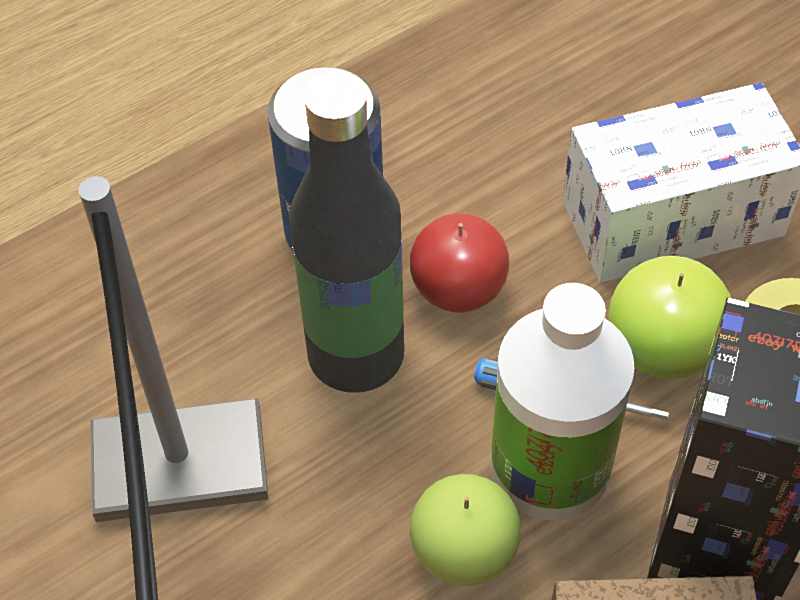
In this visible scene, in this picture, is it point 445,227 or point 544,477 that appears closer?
point 544,477

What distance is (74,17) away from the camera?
7.000 ft

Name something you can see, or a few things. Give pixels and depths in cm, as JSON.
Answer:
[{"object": "box", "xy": [682, 180], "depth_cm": 84.6}]

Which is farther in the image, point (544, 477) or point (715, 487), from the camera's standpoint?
point (544, 477)

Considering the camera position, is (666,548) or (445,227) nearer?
(666,548)

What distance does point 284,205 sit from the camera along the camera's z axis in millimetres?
872

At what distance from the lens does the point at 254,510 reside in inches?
31.87

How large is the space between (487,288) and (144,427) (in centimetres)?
22.0

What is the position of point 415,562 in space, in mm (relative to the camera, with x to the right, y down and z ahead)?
(9, 147, 790)

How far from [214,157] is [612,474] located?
34.9cm

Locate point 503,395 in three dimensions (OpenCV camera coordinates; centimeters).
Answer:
(5.4, 5.0, 73.0)

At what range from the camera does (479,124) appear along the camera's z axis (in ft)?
3.19

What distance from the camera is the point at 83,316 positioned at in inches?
34.93

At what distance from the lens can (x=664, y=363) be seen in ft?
2.67

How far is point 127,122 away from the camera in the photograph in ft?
6.60

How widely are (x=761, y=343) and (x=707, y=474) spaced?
67 millimetres

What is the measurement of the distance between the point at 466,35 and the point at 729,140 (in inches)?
9.41

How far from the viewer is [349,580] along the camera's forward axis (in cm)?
78.4
